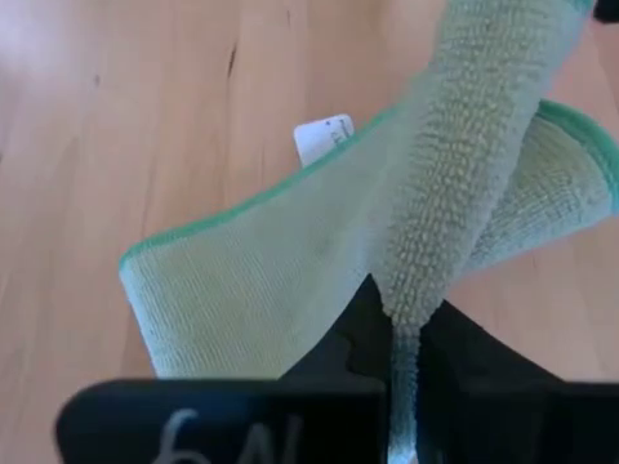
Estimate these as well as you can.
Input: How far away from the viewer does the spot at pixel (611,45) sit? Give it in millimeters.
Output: Estimated at 258 millimeters.
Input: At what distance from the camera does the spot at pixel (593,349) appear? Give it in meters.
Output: Roughly 0.194 meters.
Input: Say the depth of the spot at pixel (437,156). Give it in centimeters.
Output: Approximately 8.5 centimeters.
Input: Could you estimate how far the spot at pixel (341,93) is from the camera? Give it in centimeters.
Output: I'd estimate 26.2 centimeters.
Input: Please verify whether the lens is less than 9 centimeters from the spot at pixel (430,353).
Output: yes
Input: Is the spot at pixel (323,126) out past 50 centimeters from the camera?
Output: no
